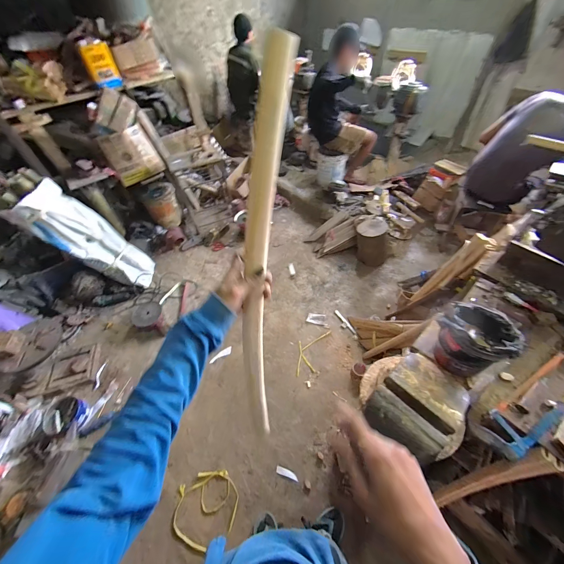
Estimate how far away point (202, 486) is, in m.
1.150
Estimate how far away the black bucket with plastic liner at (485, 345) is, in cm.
57.8
